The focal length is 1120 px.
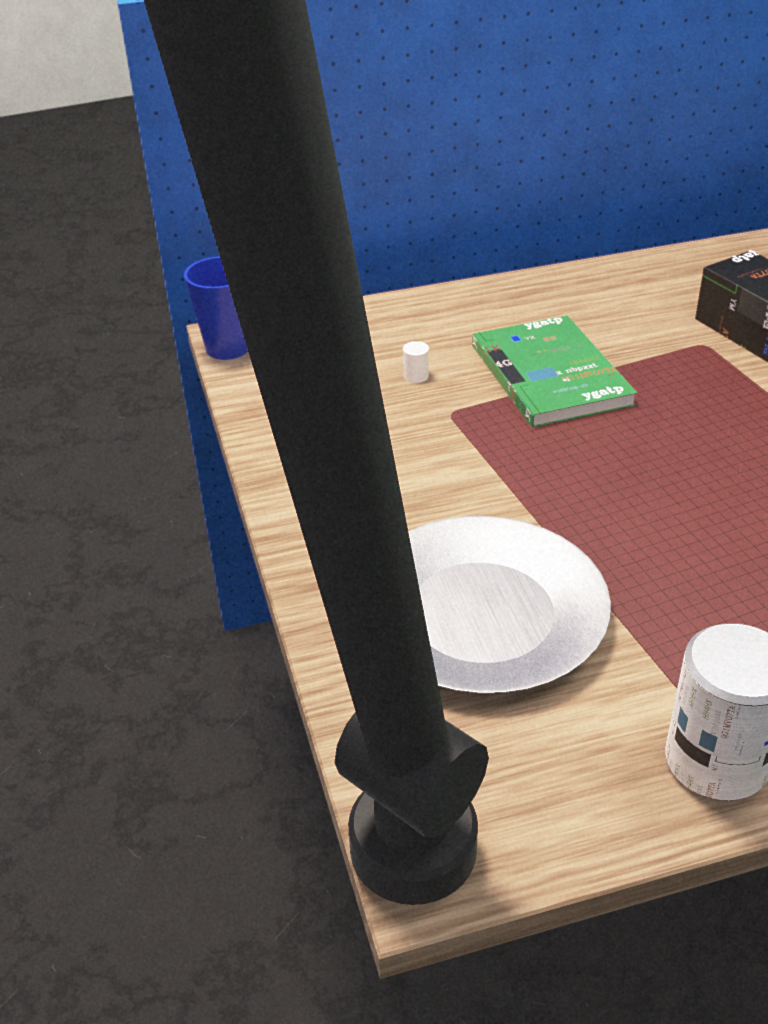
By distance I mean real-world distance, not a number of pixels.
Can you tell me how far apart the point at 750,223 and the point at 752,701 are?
106.7cm

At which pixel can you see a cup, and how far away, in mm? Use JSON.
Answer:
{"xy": [215, 309], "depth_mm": 1222}

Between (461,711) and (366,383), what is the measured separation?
45.6cm

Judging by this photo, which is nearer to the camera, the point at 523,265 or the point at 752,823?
the point at 752,823

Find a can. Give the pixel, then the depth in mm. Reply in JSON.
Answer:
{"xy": [722, 714], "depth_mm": 739}

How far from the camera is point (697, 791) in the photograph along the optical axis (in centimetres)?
79.5

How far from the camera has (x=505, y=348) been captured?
4.069ft

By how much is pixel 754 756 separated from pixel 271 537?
1.535 ft

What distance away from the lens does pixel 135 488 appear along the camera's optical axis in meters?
2.100

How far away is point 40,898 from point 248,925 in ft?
0.903

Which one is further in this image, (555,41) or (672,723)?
(555,41)

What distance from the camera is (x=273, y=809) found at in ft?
5.048

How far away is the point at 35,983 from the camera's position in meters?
1.355

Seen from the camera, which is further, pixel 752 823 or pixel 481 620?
pixel 481 620

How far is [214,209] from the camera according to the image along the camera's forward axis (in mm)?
400

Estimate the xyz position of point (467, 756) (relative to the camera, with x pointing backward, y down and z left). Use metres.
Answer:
(-0.682, 0.149, -0.051)

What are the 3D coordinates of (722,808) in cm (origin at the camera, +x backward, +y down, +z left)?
(-79.1, 20.9, -23.9)

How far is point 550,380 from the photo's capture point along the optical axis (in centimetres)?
118.8

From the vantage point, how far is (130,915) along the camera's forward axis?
4.664 feet
